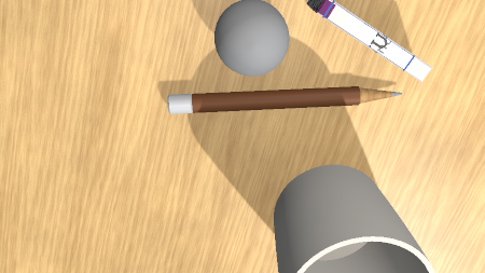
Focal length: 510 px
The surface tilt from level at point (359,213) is 89°.
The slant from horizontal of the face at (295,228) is 88°.
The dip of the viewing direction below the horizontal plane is 68°.
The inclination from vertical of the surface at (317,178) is 3°.
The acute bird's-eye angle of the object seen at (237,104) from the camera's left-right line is 2°.
